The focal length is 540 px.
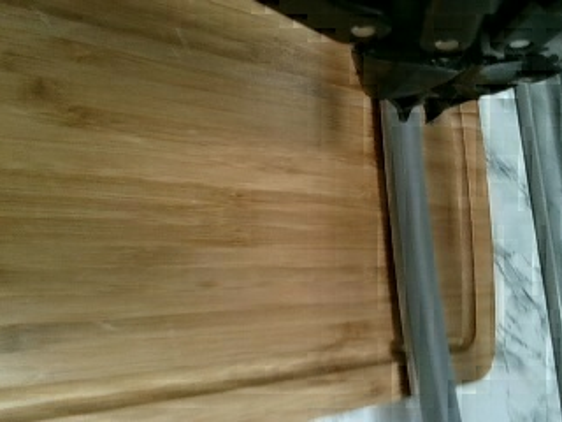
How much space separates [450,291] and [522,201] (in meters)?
0.118

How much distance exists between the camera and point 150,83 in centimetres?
19.0

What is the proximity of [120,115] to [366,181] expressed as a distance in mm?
106

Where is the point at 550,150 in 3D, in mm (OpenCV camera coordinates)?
(176, -40, 343)

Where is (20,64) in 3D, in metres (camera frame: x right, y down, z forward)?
(-0.078, -0.044, 0.169)

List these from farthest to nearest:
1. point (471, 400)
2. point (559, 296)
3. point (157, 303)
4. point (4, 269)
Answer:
point (559, 296)
point (471, 400)
point (157, 303)
point (4, 269)

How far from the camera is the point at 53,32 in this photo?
176 millimetres

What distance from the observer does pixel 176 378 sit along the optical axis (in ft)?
0.579

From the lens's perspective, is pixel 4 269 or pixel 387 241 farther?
pixel 387 241

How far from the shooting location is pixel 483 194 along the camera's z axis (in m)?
0.276

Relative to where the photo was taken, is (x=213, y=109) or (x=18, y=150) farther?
(x=213, y=109)

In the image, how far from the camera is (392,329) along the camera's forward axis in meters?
0.227

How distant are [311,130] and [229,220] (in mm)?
56

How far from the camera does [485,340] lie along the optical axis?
256mm

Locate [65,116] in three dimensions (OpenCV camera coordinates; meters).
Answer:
(-0.066, -0.029, 0.173)

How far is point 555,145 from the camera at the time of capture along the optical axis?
345 millimetres

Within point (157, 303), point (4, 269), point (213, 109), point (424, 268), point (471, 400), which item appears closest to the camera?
point (4, 269)

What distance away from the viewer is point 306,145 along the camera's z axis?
221mm

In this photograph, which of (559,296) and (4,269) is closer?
(4,269)

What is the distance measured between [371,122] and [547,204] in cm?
16.4

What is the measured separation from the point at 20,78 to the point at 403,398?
182 mm

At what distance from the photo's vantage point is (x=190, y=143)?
0.193 m
